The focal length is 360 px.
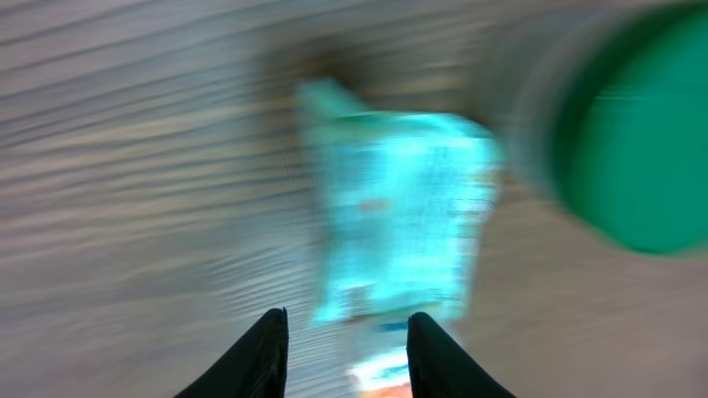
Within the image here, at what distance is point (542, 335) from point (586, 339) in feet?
0.115

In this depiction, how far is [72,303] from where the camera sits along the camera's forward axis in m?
0.184

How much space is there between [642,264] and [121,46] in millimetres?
294

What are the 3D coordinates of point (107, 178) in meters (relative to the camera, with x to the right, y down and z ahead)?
(-0.108, -0.008, 0.158)

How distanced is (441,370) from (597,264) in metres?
0.199

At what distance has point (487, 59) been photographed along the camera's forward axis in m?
0.153

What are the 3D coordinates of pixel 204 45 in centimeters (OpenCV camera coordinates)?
(-5.8, -5.9, 14.0)

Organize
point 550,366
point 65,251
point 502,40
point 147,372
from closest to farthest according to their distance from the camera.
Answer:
point 502,40
point 65,251
point 147,372
point 550,366

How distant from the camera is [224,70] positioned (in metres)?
0.144

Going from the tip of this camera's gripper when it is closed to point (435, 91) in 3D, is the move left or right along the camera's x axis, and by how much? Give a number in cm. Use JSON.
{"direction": "right", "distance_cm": 3.7}

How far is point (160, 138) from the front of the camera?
15.3 centimetres

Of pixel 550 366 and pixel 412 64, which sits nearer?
pixel 412 64

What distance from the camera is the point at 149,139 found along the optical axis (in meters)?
0.153

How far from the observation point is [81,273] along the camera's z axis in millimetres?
177

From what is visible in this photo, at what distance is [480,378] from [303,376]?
19.2 centimetres

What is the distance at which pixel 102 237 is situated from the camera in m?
0.170

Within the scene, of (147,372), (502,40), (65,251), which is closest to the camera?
(502,40)

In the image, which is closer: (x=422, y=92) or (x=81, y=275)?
(x=422, y=92)

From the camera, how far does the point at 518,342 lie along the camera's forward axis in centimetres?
23.3

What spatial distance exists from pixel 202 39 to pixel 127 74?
1.32 inches

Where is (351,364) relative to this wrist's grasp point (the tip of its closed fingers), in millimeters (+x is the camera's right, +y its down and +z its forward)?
(0, 71, 131)

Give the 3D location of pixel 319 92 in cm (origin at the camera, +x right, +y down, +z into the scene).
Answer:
(-1.3, -4.5, 15.2)

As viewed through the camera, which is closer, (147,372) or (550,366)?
(147,372)

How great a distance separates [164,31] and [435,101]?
11.3 cm

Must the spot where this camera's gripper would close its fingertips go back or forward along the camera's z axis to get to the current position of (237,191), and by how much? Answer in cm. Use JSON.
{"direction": "forward", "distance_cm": 7.2}

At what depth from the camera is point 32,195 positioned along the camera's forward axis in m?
0.158

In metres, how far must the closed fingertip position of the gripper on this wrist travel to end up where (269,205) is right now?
0.092
